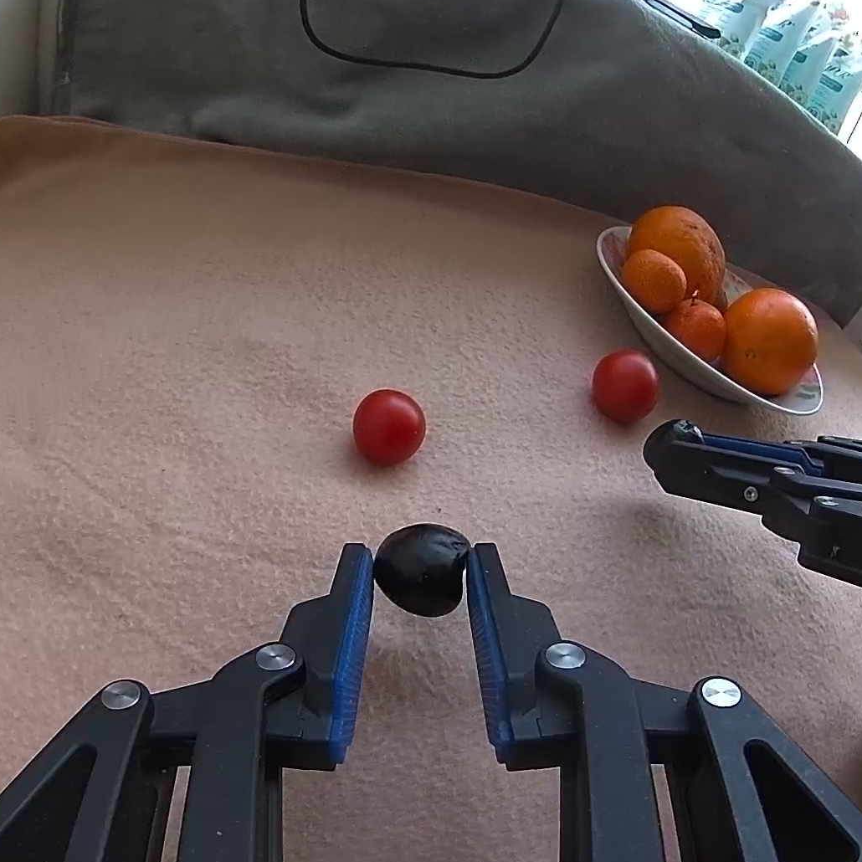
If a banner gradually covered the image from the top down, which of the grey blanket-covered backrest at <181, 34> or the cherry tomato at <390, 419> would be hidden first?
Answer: the grey blanket-covered backrest
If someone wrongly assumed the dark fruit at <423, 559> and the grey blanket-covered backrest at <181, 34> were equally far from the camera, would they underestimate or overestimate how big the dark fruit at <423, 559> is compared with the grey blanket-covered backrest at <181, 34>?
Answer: overestimate
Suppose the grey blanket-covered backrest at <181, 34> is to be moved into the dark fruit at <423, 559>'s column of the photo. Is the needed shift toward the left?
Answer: no
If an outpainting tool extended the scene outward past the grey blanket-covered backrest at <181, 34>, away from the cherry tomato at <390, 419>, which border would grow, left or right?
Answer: left
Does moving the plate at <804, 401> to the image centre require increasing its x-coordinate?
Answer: no
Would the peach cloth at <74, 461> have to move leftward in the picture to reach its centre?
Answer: no
